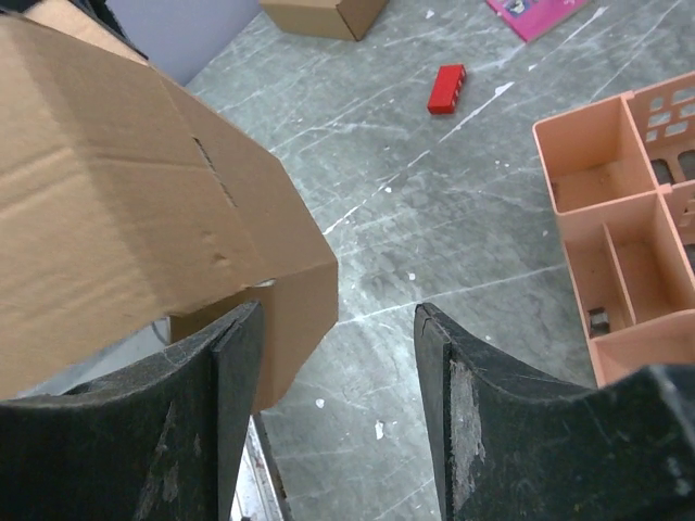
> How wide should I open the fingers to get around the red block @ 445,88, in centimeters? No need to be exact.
Approximately 3 centimeters.
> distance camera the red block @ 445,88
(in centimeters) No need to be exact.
Approximately 48 centimeters.
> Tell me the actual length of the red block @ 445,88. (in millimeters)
Approximately 63 millimeters.
